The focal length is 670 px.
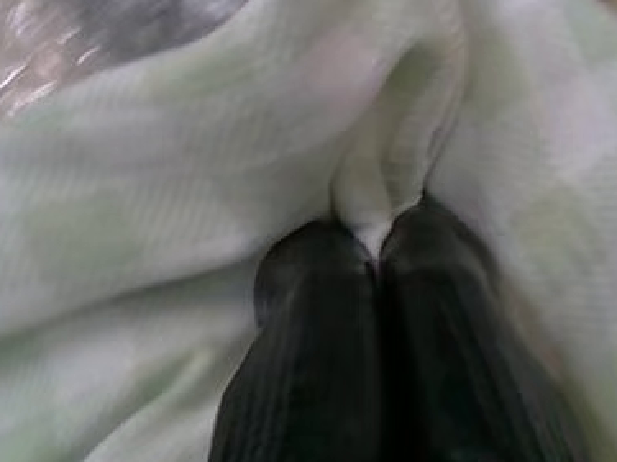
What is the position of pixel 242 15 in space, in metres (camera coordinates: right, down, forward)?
(-0.008, -0.026, 0.079)

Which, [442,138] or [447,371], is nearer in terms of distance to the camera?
[447,371]

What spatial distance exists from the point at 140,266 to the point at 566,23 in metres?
0.065

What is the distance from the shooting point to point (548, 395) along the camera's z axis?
0.062 m

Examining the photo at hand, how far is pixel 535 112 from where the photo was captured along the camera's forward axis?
0.085 metres

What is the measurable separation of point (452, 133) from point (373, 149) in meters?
0.011

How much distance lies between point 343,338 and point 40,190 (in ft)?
0.141

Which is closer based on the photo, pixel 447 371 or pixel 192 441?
pixel 447 371

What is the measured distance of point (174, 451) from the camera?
0.086 meters

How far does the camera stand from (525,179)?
84mm

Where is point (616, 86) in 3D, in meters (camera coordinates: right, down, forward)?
(0.039, -0.019, 0.084)

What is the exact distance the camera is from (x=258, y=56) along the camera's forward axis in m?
0.078

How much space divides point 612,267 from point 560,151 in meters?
0.016

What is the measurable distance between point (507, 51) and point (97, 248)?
59 millimetres

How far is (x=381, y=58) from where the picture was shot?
0.269 feet

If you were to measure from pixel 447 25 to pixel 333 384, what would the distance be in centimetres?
4.9

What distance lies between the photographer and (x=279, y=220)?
0.086 metres

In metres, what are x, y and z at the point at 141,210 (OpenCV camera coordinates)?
(-0.020, -0.003, 0.082)

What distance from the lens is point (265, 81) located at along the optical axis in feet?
0.257

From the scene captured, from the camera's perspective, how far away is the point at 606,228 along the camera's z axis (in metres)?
0.078
